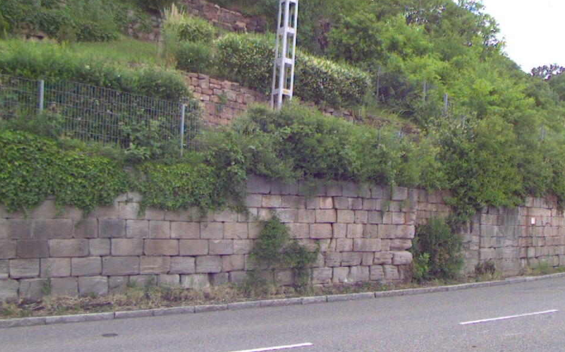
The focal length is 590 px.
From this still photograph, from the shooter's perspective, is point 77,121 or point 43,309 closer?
point 43,309

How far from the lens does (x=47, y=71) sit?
10.0m

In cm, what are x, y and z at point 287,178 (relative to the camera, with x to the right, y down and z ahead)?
(11, 5, 1170)

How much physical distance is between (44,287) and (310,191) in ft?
17.7

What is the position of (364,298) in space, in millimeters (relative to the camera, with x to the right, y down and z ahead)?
(1623, 2348, 11514)

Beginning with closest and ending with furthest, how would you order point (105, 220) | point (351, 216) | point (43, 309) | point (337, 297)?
point (43, 309) → point (105, 220) → point (337, 297) → point (351, 216)

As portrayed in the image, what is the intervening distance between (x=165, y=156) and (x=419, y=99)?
34.5ft

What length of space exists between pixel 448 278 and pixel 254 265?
18.8ft

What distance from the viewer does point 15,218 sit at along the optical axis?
9.10m

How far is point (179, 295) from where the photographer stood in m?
10.2

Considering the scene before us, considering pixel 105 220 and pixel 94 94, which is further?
pixel 94 94

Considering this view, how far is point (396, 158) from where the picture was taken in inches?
565

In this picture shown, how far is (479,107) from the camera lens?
17628mm

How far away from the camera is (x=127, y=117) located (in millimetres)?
10675

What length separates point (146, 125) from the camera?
10238 millimetres

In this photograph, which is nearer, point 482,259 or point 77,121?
point 77,121

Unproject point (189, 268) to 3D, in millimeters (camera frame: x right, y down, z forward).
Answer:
(-1705, 1642, 10715)

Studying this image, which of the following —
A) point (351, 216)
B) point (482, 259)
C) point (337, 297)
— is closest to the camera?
point (337, 297)

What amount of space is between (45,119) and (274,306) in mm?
4899

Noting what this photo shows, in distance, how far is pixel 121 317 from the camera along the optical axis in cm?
916

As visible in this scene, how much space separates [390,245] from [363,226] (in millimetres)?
1097

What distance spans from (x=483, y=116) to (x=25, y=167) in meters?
11.7

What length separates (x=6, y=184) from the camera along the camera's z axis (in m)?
8.98
